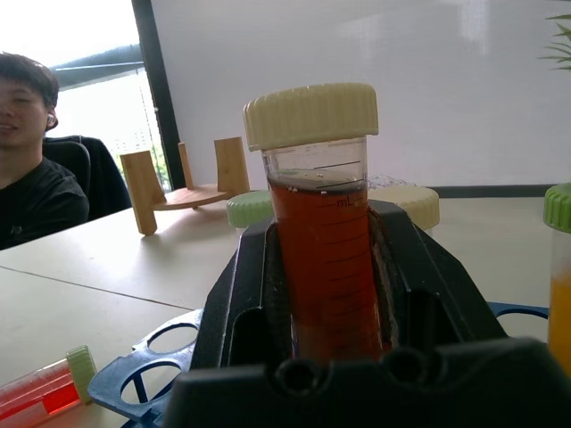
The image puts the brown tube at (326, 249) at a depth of eight centimetres.
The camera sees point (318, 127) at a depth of seven centimetres.
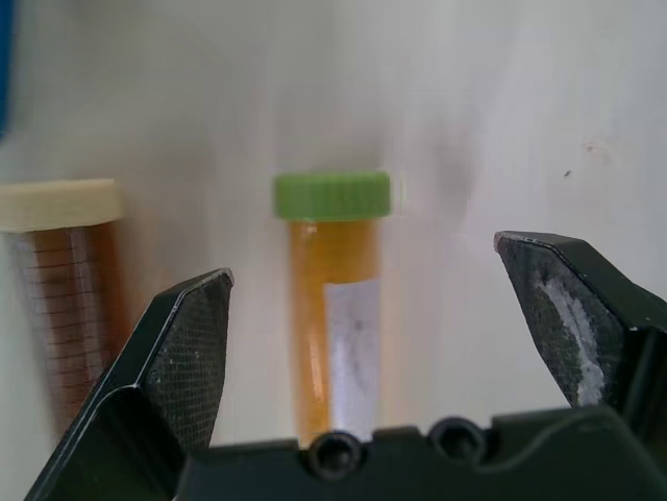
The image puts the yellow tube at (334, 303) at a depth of twelve centimetres.
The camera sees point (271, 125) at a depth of thirteen centimetres.
